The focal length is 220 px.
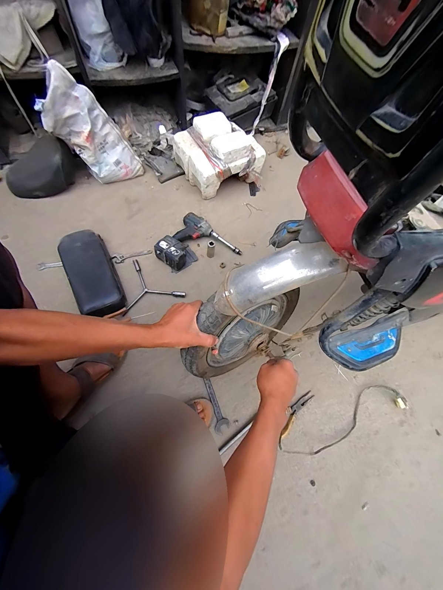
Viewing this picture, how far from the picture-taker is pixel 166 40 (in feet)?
2.690

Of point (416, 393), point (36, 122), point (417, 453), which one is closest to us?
point (417, 453)

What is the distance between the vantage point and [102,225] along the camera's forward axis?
87.2 cm

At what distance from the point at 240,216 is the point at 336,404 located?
78.7 cm

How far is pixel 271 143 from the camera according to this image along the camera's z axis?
3.862ft

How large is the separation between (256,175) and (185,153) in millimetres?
324

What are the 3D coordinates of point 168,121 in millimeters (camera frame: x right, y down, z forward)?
(-259, -842, 1077)

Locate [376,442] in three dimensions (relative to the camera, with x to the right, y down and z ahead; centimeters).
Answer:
(46.1, 44.0, 65.9)

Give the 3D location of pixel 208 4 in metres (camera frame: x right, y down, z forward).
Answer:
(-0.047, -1.083, 0.825)

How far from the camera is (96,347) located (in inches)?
14.54

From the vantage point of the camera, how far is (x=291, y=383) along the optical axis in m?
0.445

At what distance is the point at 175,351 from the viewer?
0.726m

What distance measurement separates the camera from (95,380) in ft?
2.061

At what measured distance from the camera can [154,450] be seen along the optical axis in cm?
43.7

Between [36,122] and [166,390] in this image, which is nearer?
[166,390]

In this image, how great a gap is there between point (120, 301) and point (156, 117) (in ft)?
3.026

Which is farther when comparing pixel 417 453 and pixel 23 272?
pixel 23 272

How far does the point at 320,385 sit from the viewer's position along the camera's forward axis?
715 mm

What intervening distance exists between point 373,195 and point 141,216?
36.01 inches

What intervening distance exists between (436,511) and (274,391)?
2.052 feet

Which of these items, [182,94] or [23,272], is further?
[182,94]

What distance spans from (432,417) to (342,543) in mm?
458

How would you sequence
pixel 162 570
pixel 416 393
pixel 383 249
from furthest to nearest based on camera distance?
pixel 416 393, pixel 162 570, pixel 383 249
